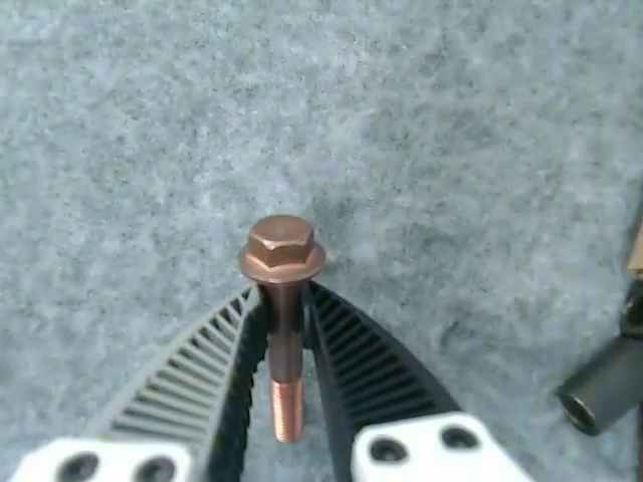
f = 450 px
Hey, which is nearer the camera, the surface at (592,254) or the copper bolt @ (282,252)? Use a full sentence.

Looking at the surface at (592,254) and the copper bolt @ (282,252), the camera sits closer to the copper bolt @ (282,252).

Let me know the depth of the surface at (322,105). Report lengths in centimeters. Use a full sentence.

The distance from the camera to the surface at (322,105) is 14.5 cm.

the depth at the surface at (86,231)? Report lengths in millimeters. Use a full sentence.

The surface at (86,231) has a depth from the camera of 137 mm.

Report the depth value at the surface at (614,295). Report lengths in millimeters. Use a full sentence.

The camera sees the surface at (614,295) at a depth of 149 mm.

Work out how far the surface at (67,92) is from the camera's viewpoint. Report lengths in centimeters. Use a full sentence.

The range from the camera to the surface at (67,92) is 14.1 cm.

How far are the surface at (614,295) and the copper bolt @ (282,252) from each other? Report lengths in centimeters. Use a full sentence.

The real-world distance between the surface at (614,295) and the copper bolt @ (282,252) is approximately 11.4 cm.

